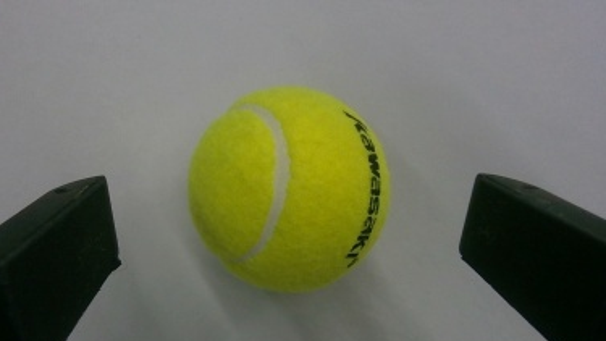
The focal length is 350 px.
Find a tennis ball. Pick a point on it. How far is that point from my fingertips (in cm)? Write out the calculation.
Where the fingertips would meet: pixel (290, 214), depth ≈ 11.2 cm
Tennis ball: pixel (290, 175), depth ≈ 9.2 cm
Forward = object depth - fingertip depth = 9.2 - 11.2 = -2.0 cm
Right of the fingertips ≈ -0.2 cm
Down from the fingertips ≈ -1.1 cm
Straight-line distance = √(forward² + right² + down²) = √((-2.0)² + (-0.2)² + (-1.1)²) = 2.3 cm
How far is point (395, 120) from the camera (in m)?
0.17
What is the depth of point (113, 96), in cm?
17.1
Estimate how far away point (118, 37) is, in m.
0.18
